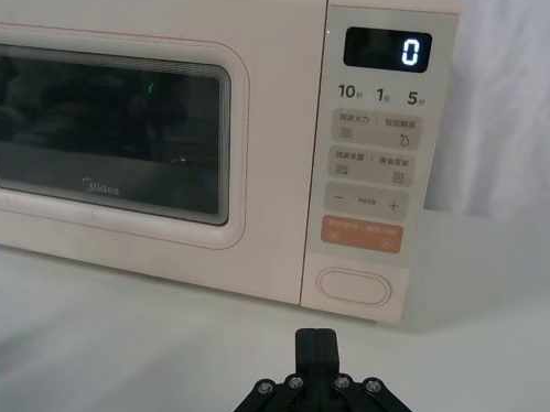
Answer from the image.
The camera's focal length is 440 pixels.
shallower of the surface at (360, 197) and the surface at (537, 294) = surface at (360, 197)
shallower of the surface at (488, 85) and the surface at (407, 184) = surface at (407, 184)
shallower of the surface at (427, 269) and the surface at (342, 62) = surface at (342, 62)
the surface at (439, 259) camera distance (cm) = 46
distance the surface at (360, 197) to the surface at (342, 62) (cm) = 9
